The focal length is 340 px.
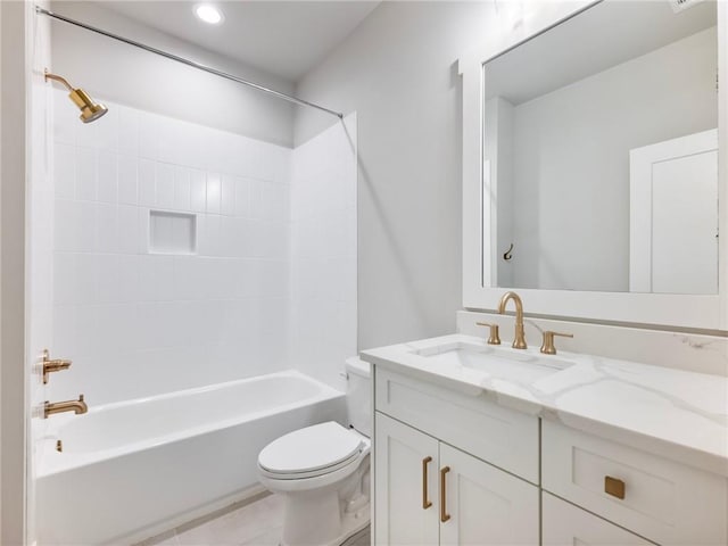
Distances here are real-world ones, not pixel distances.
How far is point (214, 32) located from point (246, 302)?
1739mm

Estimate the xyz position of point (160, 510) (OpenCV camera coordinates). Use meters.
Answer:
(-0.93, 1.08, 1.57)

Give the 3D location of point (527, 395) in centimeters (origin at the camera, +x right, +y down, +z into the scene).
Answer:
(34, 25, 71)

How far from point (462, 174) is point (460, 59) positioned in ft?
1.59

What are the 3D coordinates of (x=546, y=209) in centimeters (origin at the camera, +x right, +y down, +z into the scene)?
(65, -23, 123)

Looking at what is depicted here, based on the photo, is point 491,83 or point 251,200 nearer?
point 491,83

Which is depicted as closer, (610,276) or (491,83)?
(610,276)

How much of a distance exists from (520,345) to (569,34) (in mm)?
1053

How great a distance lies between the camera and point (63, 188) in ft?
6.08

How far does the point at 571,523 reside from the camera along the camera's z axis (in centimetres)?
64

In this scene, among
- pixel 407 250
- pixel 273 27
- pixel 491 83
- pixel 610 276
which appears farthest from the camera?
pixel 273 27

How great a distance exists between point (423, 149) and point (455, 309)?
0.78 meters

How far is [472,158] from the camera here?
141 cm

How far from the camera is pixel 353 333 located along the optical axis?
2.09 m

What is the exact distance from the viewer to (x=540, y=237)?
1.25m

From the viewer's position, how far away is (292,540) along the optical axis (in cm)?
143

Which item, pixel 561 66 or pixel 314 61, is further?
pixel 314 61

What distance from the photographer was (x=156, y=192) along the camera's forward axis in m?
2.14

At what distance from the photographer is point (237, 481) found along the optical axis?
178 cm

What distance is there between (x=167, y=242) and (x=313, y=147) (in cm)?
117

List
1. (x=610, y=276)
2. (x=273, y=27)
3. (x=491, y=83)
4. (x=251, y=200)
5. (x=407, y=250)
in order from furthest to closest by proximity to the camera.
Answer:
(x=251, y=200)
(x=273, y=27)
(x=407, y=250)
(x=491, y=83)
(x=610, y=276)

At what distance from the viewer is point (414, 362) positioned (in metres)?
0.99

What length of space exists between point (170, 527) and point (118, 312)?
1.17 metres
